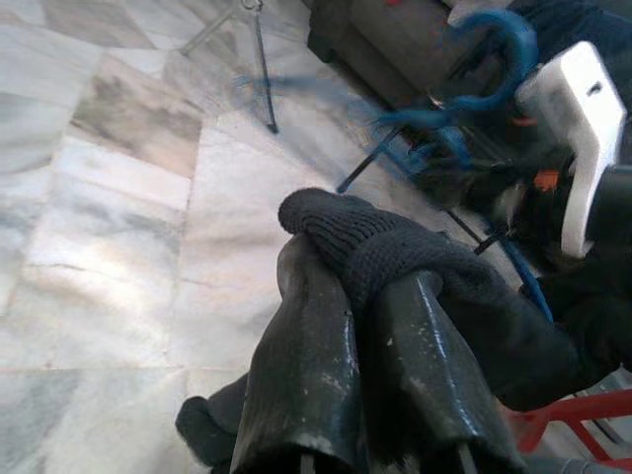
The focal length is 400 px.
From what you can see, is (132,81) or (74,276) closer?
(74,276)

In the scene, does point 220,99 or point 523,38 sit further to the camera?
point 220,99

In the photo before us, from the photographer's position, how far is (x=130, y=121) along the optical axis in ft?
3.443

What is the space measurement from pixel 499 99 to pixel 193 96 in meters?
1.161

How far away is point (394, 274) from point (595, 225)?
7.90 inches

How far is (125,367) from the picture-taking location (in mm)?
714

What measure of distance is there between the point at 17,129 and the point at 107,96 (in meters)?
0.248

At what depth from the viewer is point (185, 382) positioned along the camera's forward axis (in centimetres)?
73.9

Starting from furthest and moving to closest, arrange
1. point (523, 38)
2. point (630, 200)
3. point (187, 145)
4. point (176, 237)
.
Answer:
point (187, 145) > point (176, 237) > point (630, 200) > point (523, 38)

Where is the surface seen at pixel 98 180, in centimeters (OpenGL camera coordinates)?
(-50.6, 13.5, -90.9)

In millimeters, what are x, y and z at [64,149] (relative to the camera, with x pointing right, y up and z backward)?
(-592, 209, -919)

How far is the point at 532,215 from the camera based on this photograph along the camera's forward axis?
23.5 centimetres

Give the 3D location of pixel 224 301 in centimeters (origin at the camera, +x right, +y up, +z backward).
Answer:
(-20.1, -14.0, -86.9)

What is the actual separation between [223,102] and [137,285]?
0.694 m

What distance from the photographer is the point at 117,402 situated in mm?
680

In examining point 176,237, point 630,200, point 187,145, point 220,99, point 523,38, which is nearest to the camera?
point 523,38

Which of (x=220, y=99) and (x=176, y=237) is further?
(x=220, y=99)

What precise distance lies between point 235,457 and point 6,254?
888 mm

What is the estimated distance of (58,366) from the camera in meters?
0.675

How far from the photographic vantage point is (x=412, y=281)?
0.229ft

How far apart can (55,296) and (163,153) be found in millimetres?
453

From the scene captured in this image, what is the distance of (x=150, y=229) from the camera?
35.14 inches

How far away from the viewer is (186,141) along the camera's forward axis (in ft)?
3.565
